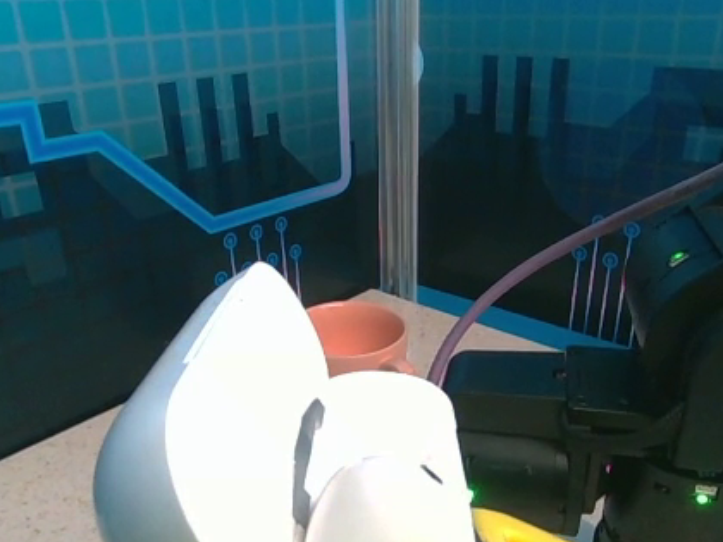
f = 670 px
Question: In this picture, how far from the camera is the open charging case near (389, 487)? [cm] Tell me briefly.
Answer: Maybe 6.9cm.

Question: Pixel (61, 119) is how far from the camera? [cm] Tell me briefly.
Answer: About 57.4cm.

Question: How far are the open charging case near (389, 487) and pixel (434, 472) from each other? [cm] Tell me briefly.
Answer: About 0.6cm.

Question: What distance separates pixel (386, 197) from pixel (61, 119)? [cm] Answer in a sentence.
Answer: That's roughly 43.3cm.

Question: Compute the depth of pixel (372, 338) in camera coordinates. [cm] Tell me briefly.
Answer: 67.0cm from the camera.

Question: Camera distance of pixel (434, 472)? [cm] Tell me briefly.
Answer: 7.2cm.

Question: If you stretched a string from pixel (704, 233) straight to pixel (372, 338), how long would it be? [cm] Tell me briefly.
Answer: About 46.7cm.

